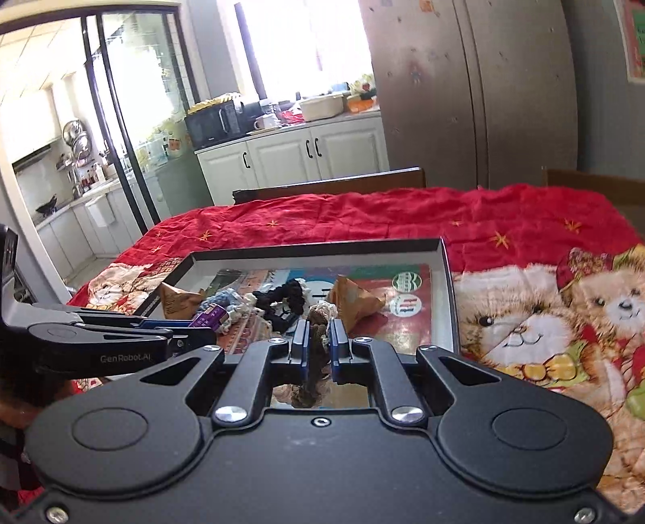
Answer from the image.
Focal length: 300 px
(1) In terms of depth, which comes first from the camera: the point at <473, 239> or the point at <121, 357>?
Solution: That would be the point at <121, 357>.
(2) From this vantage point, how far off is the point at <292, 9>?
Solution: Approximately 164.5 centimetres.
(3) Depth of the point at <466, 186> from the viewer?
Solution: 118.9 centimetres or so.
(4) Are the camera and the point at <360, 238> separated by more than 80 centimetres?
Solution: No.
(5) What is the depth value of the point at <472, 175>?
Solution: Its depth is about 115.2 centimetres.
